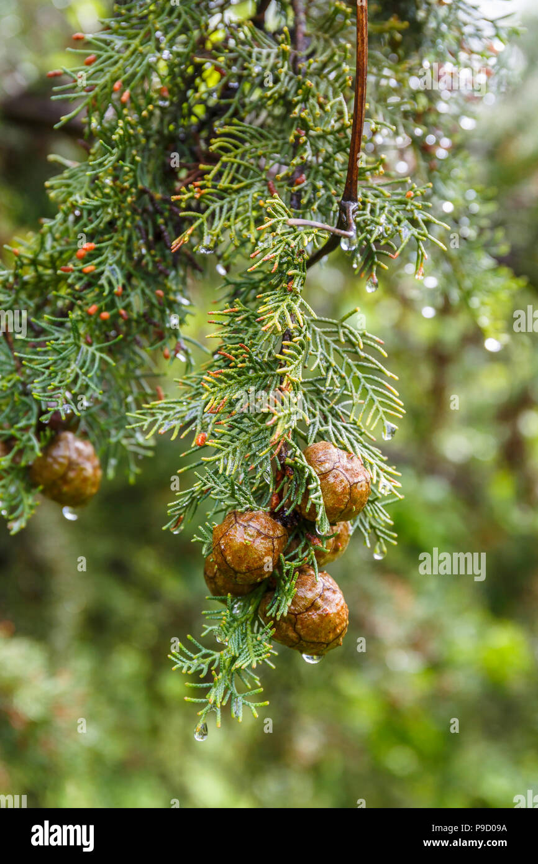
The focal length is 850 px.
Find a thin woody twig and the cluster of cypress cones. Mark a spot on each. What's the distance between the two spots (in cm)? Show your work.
Thin woody twig: pixel (320, 226), depth ≈ 30.3 cm
Cluster of cypress cones: pixel (271, 538), depth ≈ 28.3 cm
Gap across the image ≈ 11.0 cm
Depth gap = 30.3 − 28.3 = 2.0 cm
Total distance = √(gap across the image² + depth gap²) = √(11.0² + 2.0²) = 11.2 cm
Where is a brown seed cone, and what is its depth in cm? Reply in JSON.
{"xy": [311, 614], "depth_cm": 28.6}
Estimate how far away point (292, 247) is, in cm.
29.6
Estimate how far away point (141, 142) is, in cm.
36.8
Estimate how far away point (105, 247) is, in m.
0.369
